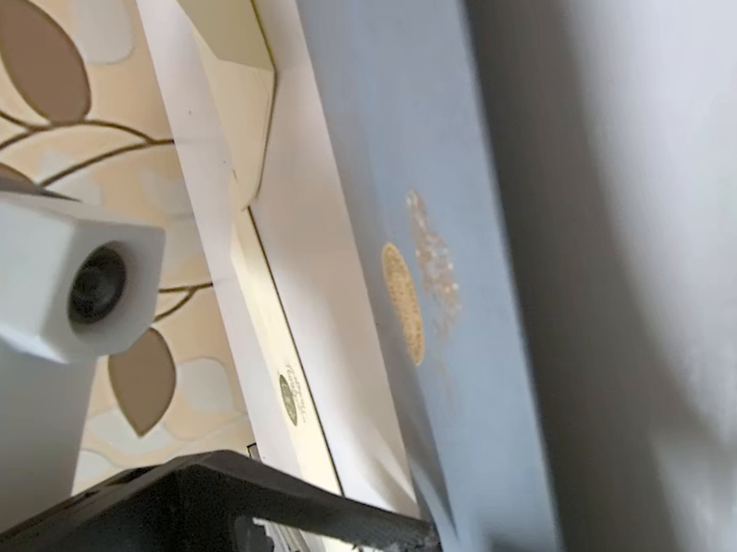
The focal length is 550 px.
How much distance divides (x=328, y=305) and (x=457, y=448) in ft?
0.388

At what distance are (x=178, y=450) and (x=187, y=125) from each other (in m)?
0.373

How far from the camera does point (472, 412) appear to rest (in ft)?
0.334

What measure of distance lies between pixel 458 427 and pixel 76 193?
613 millimetres

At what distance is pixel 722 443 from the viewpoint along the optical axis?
0.191 feet

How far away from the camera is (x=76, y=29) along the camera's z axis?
2.074 feet

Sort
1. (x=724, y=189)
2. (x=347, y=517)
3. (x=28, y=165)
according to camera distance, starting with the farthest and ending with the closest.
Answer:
(x=28, y=165), (x=347, y=517), (x=724, y=189)

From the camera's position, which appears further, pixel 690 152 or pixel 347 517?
pixel 347 517

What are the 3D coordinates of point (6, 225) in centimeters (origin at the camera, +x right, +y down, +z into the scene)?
(-7.9, -1.0, 15.6)

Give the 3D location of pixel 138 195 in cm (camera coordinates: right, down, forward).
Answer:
(-22.2, -7.4, 66.2)

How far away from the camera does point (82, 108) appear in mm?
640

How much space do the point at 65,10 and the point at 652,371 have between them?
68.0cm

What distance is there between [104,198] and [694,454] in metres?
0.664

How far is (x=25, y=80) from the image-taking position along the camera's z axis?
2.048 feet

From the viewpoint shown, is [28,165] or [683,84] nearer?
[683,84]

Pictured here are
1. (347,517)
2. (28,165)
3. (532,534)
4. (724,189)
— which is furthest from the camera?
(28,165)

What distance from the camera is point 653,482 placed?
71mm

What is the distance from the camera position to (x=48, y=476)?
0.173 m

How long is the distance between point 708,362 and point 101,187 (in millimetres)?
667

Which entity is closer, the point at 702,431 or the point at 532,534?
the point at 702,431

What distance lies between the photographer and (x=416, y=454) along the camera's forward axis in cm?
16.4

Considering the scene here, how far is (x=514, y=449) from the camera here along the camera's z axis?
88 millimetres

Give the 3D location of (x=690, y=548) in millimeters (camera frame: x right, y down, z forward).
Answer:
(44, 36, 66)
